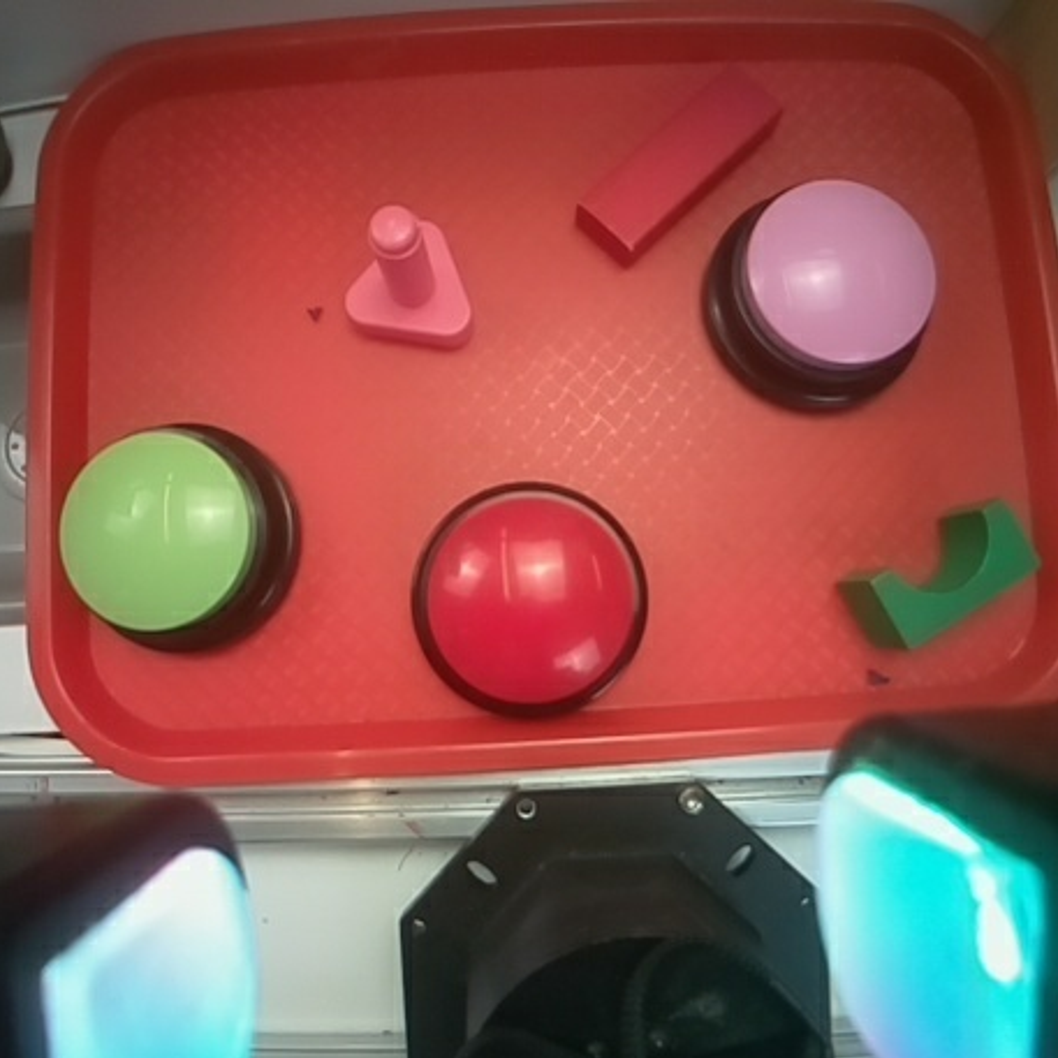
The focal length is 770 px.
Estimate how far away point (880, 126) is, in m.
0.312
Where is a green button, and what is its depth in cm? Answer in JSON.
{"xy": [165, 529], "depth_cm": 25.6}
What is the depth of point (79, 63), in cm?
29.7
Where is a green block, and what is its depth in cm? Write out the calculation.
Location: (943, 577)
Edge pixels: (860, 629), (1023, 526)
Size in the image = √((1023 − 860)² + (629 − 526)²) = 193 px
True size ≈ 6.8 cm
Depth = focal length × true size / size in the image = 770 × 6.8 / 193 = 27.1 cm
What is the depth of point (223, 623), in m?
0.272
